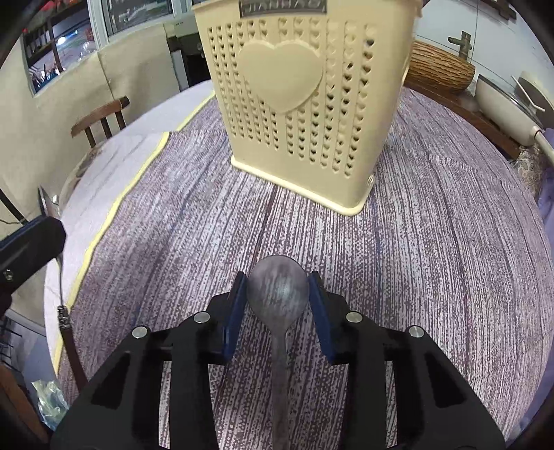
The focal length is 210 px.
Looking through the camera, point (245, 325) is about 5in away.
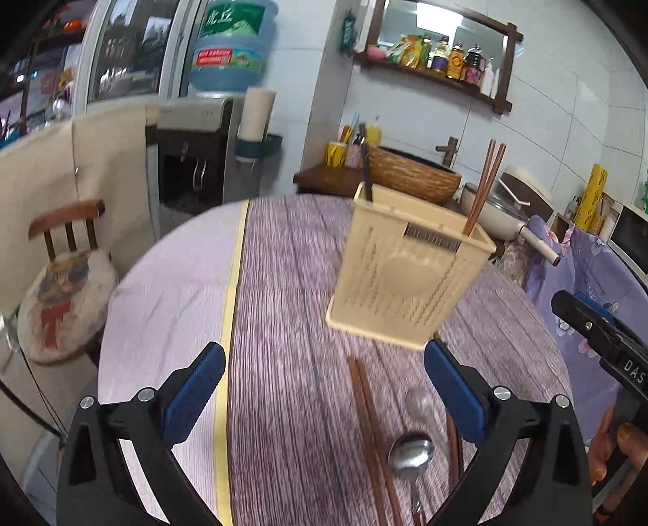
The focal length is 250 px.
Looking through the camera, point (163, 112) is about 22in away.
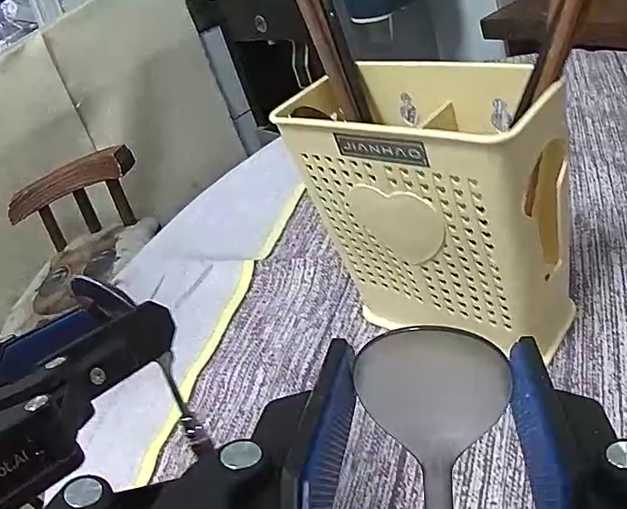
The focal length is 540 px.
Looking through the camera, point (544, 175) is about 9in away.
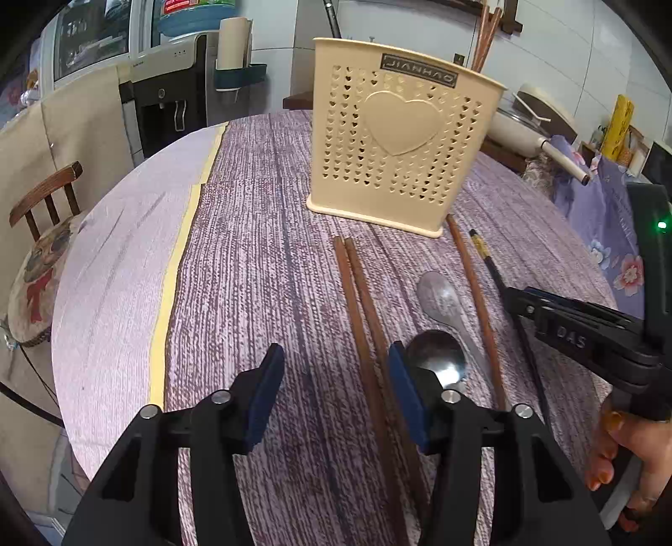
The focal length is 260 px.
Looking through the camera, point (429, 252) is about 8in away.
